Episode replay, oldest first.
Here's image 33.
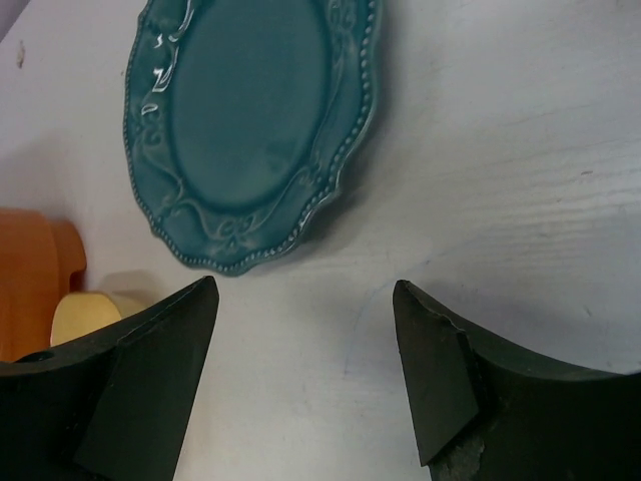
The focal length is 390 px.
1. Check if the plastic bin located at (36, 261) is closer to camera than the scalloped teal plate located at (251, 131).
no
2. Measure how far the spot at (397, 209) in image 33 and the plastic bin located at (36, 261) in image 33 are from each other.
32.3 cm
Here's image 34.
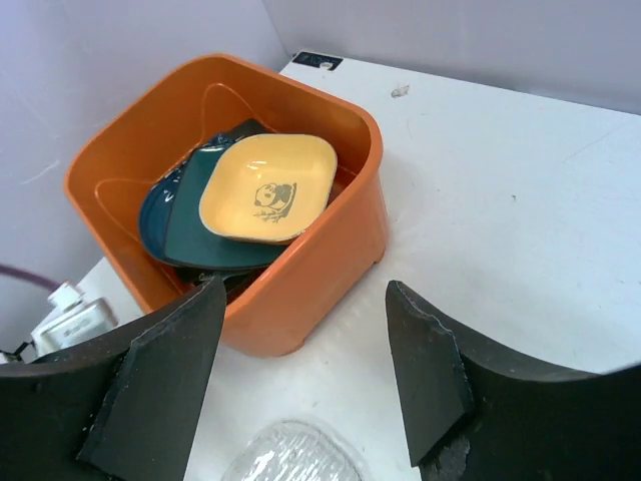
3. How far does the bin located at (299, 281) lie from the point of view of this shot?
35.1 cm
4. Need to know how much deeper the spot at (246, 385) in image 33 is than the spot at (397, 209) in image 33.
6.1 cm
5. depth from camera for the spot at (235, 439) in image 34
42.2 cm
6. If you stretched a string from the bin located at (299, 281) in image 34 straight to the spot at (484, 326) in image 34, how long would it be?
19.9 cm
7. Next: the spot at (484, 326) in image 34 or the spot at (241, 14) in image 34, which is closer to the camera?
the spot at (484, 326) in image 34
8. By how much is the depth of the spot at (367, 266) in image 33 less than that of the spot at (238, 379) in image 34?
27.3 cm
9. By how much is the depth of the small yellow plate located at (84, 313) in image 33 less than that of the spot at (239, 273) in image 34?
12.6 cm
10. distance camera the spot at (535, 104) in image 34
52.2 cm
